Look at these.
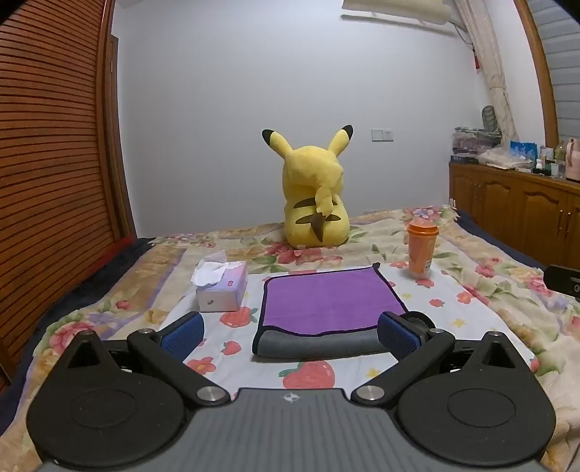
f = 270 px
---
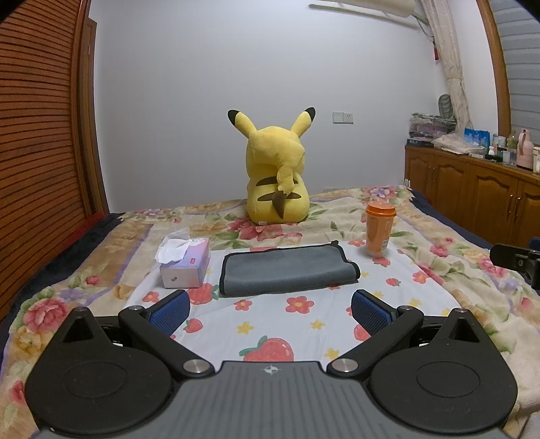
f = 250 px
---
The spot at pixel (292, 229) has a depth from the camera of 87.8 centimetres.
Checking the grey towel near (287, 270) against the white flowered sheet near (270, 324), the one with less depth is the white flowered sheet.
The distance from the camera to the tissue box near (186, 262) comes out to 52.4 centimetres.
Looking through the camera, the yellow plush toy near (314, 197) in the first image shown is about 90.9 centimetres away.
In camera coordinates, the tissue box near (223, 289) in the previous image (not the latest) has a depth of 54.8 centimetres.
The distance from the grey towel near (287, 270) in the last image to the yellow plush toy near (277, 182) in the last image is 41.3 centimetres.
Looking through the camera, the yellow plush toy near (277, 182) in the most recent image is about 88.0 centimetres away.
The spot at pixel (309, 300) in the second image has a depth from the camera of 48.0 centimetres.
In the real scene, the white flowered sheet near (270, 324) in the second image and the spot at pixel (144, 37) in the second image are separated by 216.4 centimetres, point to point.
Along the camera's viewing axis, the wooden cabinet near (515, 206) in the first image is 117.8 centimetres out.
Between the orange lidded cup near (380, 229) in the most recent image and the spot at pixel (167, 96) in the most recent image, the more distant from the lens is the spot at pixel (167, 96) in the most recent image.
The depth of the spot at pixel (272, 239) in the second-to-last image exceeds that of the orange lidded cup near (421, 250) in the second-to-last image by 46.8 centimetres.
